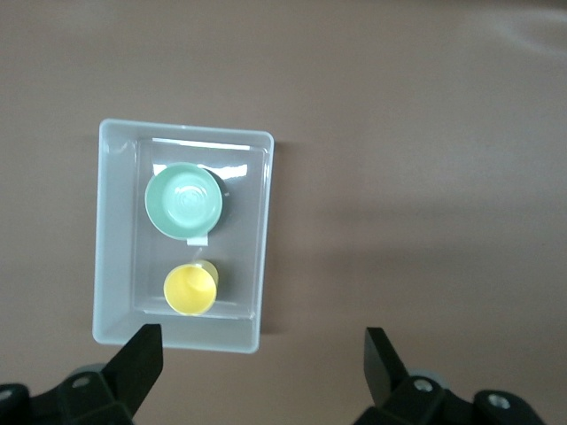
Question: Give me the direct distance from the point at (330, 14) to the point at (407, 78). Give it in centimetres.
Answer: Approx. 16.8 centimetres

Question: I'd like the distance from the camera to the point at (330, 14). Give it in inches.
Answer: Approx. 22.3 inches

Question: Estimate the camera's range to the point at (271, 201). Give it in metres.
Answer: Approx. 0.583 metres

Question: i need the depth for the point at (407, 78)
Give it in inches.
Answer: Approx. 22.7 inches

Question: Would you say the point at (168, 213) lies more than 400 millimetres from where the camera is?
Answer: Yes

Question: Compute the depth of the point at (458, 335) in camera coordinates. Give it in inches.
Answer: Approx. 23.9 inches

